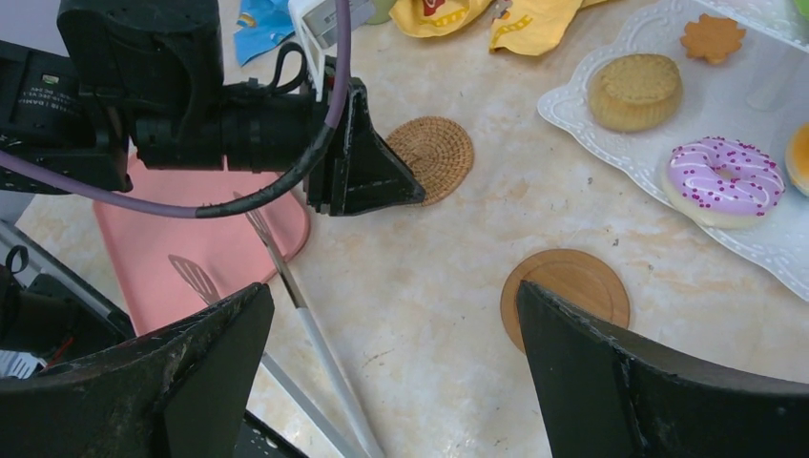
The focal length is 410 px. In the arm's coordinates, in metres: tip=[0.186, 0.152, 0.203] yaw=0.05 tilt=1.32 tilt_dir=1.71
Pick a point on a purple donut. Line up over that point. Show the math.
Purple donut: at (723, 176)
Spot straight below the gripper: (483, 361)
Offset right in the picture: about 0.175 m
Offset up in the picture: about 0.104 m
Picture right, in the arm's axes = (cos(yaw), sin(yaw)) = (cos(0.05), sin(0.05)) = (0.999, 0.050)
Picture up, in the arm's axes = (-sin(yaw), cos(yaw)) = (-0.050, 0.999)
Move = offset right * picture right + offset up * picture up = 0.175 * (0.999, 0.050) + 0.104 * (-0.050, 0.999) = (0.170, 0.113) m
Goal = tip + move = (0.186, 0.152) + (0.170, 0.113) = (0.356, 0.265) m
Length of the move = sqrt(0.170^2 + 0.113^2) = 0.204 m
Lined up before the move (within 0.02 m)? 0.204 >= 0.02, so no
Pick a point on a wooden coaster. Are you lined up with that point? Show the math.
Wooden coaster: at (566, 271)
Spot straight below the gripper: (483, 361)
Offset right in the picture: about 0.069 m
Offset up in the picture: about 0.061 m
Picture right, in the arm's axes = (cos(yaw), sin(yaw)) = (cos(0.05), sin(0.05)) = (0.999, 0.050)
Picture up, in the arm's axes = (-sin(yaw), cos(yaw)) = (-0.050, 0.999)
Move = offset right * picture right + offset up * picture up = 0.069 * (0.999, 0.050) + 0.061 * (-0.050, 0.999) = (0.066, 0.064) m
Goal = tip + move = (0.186, 0.152) + (0.066, 0.064) = (0.252, 0.216) m
Length of the move = sqrt(0.066^2 + 0.064^2) = 0.092 m
Lined up (within 0.02 m)? 0.092 >= 0.02, so no
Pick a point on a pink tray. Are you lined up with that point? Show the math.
Pink tray: at (220, 243)
Spot straight below the gripper: (483, 361)
Offset right in the picture: about -0.275 m
Offset up in the picture: about 0.134 m
Picture right, in the arm's axes = (cos(yaw), sin(yaw)) = (cos(0.05), sin(0.05)) = (0.999, 0.050)
Picture up, in the arm's axes = (-sin(yaw), cos(yaw)) = (-0.050, 0.999)
Move = offset right * picture right + offset up * picture up = -0.275 * (0.999, 0.050) + 0.134 * (-0.050, 0.999) = (-0.281, 0.120) m
Goal = tip + move = (0.186, 0.152) + (-0.281, 0.120) = (-0.095, 0.272) m
Length of the move = sqrt((-0.281)^2 + 0.120^2) = 0.306 m
Lined up (within 0.02 m)? 0.306 >= 0.02, so no
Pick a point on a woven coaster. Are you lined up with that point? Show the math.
Woven coaster: at (430, 142)
Spot straight below the gripper: (483, 361)
Offset right in the picture: about -0.034 m
Offset up in the picture: about 0.205 m
Picture right, in the arm's axes = (cos(yaw), sin(yaw)) = (cos(0.05), sin(0.05)) = (0.999, 0.050)
Picture up, in the arm's axes = (-sin(yaw), cos(yaw)) = (-0.050, 0.999)
Move = offset right * picture right + offset up * picture up = -0.034 * (0.999, 0.050) + 0.205 * (-0.050, 0.999) = (-0.044, 0.203) m
Goal = tip + move = (0.186, 0.152) + (-0.044, 0.203) = (0.142, 0.355) m
Length of the move = sqrt((-0.044)^2 + 0.203^2) = 0.208 m
Lined up (within 0.02 m)? 0.208 >= 0.02, so no
